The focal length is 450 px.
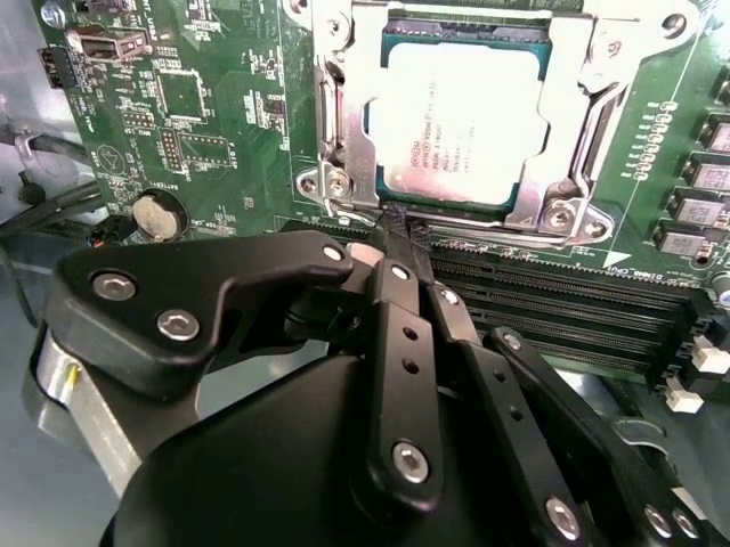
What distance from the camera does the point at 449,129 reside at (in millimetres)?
126

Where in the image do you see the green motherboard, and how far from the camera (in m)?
(228, 127), 0.154 m

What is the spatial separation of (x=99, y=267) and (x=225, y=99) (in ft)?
0.308

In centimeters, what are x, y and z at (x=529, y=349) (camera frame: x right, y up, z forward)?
(4.4, -2.1, 11.9)

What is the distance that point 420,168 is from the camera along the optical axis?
13.5 cm

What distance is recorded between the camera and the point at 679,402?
144 mm

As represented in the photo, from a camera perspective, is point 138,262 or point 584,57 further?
point 584,57

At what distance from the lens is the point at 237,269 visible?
0.089 m

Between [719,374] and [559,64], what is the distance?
0.105 metres

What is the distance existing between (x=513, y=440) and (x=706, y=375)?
0.102m

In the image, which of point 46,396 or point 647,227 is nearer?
point 46,396

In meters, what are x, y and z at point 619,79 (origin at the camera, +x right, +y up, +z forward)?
(0.063, 0.047, 0.111)

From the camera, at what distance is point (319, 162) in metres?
0.146

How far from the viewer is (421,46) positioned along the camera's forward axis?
0.381 feet

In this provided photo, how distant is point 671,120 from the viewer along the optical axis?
11.6cm

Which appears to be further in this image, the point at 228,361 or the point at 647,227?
the point at 647,227

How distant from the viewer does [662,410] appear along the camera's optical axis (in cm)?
16.2

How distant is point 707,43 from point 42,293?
26.0 cm
